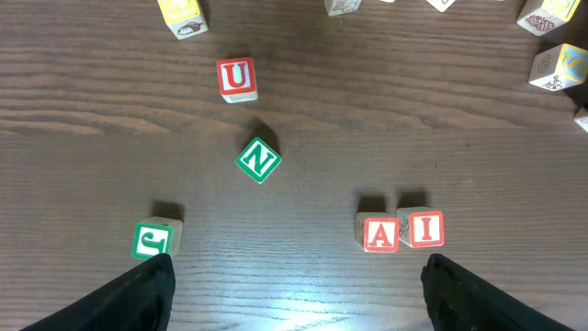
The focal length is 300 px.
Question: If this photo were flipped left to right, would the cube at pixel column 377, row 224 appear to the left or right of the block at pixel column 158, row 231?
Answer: left

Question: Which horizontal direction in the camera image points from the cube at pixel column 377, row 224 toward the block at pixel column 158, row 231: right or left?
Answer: left

